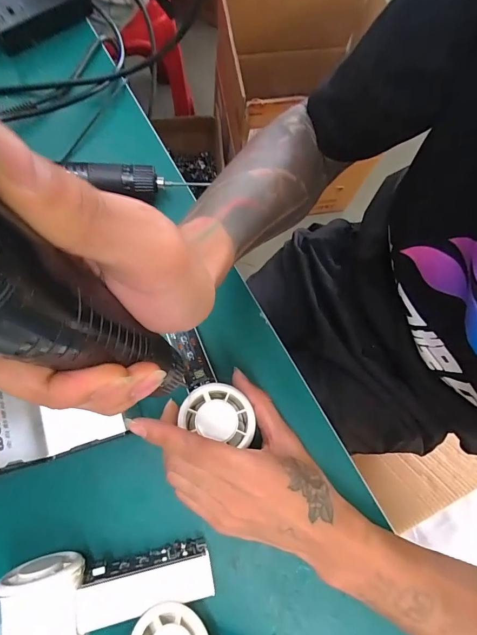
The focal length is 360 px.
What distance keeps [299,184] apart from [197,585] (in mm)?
318

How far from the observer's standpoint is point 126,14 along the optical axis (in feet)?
2.557

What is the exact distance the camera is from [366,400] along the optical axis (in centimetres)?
44.5

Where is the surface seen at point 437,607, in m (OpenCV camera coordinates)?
(0.137, 0.201, 0.249)

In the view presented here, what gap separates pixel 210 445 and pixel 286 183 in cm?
19.3

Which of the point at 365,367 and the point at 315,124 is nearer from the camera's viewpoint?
the point at 315,124

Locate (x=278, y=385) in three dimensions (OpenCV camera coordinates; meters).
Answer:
(0.037, 0.064, 0.337)

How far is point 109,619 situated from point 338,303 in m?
0.397

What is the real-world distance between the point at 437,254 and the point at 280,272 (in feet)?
0.692

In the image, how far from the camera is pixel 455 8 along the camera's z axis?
21.5 cm

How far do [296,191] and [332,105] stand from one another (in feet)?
0.221

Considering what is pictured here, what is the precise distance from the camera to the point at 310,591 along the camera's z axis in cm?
29.0

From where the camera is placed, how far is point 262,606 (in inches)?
11.21

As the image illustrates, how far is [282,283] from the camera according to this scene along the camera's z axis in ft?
1.614

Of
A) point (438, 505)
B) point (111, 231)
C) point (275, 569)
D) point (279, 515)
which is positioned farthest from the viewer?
point (438, 505)

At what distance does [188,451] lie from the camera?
0.225 metres

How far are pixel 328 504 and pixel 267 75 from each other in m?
1.260

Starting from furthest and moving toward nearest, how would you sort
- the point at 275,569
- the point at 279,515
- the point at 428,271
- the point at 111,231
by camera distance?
the point at 428,271, the point at 275,569, the point at 279,515, the point at 111,231

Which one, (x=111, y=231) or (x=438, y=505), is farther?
(x=438, y=505)

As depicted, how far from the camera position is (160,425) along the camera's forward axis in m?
0.228

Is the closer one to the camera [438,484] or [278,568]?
[278,568]

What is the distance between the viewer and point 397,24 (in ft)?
0.791

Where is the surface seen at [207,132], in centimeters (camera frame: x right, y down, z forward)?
(-9.0, -53.4, 104.6)
